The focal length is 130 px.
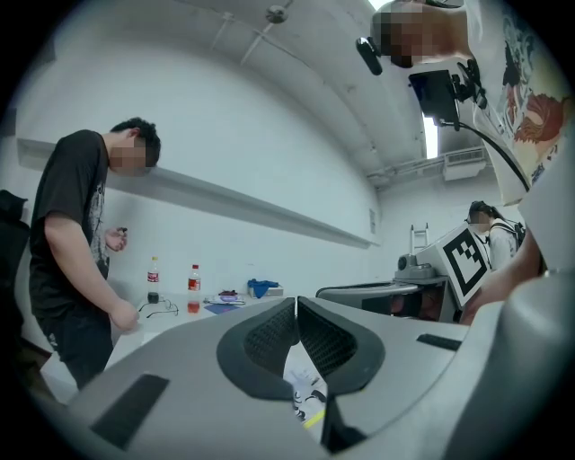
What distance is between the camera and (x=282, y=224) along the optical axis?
128.4 centimetres

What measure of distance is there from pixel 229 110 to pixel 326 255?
1818 millimetres

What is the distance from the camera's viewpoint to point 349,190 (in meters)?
2.02

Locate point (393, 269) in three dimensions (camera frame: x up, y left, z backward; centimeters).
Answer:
(-92.9, -239.5, -269.6)

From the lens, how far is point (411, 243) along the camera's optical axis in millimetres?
2407

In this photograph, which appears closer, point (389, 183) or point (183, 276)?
point (183, 276)

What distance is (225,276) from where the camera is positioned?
89.8 cm

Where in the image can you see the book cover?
(305, 396)

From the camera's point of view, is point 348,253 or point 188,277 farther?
point 348,253

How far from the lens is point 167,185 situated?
2.269ft

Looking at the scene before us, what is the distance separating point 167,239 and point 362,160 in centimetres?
308.4

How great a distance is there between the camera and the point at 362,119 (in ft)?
5.52

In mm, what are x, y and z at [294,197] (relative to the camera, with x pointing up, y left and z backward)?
(294, -33, -1218)

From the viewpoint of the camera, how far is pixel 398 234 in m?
2.71

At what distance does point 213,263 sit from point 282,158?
105.4 centimetres

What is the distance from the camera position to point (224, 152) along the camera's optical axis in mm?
828

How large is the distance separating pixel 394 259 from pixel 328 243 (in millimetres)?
2230

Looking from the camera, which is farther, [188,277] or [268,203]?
[268,203]
